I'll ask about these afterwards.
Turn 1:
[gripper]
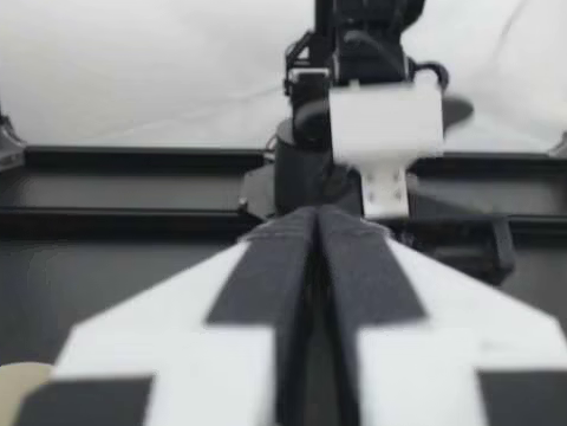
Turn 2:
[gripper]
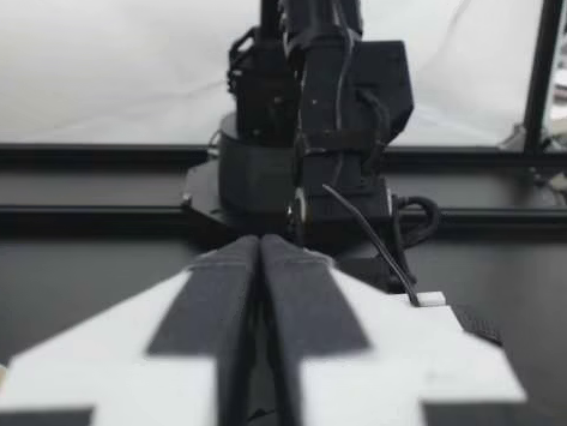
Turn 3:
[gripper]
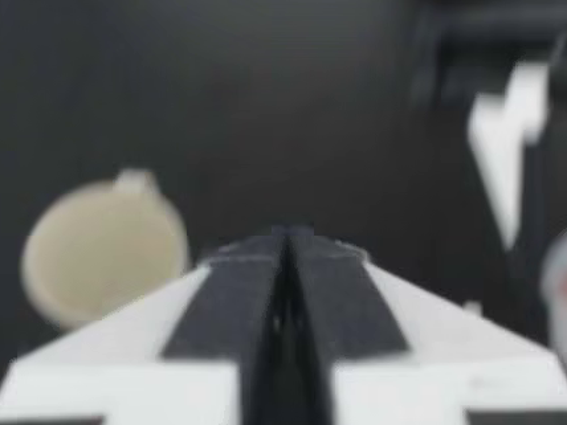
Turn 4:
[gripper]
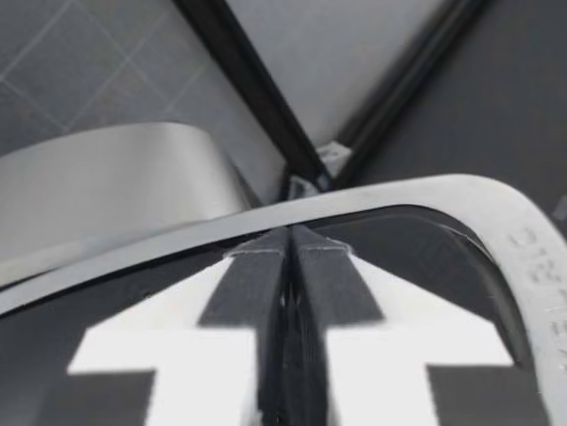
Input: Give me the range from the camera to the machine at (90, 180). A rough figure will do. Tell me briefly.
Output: It's 24 cm away.
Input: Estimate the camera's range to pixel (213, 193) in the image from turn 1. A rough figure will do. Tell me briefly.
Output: Somewhere near 72 cm.
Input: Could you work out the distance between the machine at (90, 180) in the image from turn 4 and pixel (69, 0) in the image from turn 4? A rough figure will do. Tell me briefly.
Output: Around 11 cm, point to point.
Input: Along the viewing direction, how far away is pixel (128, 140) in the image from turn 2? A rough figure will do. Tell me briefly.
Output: I'd estimate 86 cm.
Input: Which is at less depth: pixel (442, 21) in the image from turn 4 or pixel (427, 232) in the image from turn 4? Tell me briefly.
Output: It's pixel (427, 232) in the image from turn 4.
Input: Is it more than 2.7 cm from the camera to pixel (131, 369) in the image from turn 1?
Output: yes
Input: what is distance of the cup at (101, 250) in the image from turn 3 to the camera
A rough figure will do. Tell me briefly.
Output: It's about 41 cm away.
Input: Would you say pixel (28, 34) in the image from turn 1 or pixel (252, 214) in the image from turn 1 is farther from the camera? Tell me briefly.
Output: That's pixel (28, 34) in the image from turn 1.
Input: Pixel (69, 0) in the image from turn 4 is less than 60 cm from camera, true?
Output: yes
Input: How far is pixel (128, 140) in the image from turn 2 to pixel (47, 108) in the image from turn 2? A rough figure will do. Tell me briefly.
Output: Straight line: 9 cm.
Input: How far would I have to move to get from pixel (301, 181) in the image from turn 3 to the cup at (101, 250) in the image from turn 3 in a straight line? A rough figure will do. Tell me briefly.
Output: roughly 11 cm
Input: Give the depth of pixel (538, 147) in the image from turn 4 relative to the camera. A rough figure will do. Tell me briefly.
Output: Depth: 46 cm.
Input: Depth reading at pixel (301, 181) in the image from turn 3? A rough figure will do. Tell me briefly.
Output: I'd say 44 cm.
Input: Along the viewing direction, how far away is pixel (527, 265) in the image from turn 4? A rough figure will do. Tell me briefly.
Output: Depth: 18 cm.
